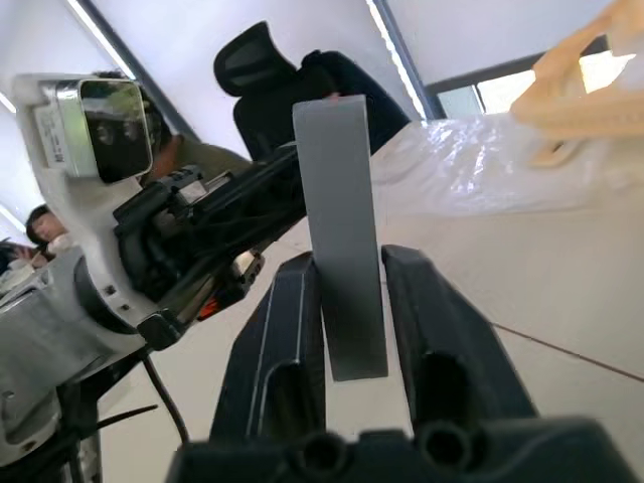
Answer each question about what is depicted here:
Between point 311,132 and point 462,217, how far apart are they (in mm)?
404

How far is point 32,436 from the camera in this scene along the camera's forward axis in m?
0.192

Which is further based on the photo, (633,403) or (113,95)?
(633,403)

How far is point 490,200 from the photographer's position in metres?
0.455

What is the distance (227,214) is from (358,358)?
0.266 ft

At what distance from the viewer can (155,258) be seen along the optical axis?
0.157 m

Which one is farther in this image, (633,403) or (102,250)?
(633,403)

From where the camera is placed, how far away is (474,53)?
2.664ft

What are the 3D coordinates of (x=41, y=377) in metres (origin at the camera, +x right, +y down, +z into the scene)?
(-0.130, 0.064, 0.179)

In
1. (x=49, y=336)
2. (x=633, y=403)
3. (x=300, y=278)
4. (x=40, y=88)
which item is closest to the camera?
(x=300, y=278)

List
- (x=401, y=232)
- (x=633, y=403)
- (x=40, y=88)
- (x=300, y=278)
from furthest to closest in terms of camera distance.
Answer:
(x=401, y=232)
(x=633, y=403)
(x=40, y=88)
(x=300, y=278)

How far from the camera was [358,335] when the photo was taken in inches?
3.92

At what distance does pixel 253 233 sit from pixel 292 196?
2.2 centimetres

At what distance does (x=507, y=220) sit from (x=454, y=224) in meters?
0.060

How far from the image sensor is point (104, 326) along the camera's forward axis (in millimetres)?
175

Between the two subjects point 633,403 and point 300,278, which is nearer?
point 300,278

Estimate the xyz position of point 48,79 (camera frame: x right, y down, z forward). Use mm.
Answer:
(-103, -60, 145)

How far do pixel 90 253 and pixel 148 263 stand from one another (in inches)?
0.94

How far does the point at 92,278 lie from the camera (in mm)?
156

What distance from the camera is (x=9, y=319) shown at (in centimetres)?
17.0

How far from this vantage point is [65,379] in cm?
18.5

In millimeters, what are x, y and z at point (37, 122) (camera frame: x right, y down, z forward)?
(-107, -44, 145)

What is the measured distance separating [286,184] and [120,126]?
0.074 meters
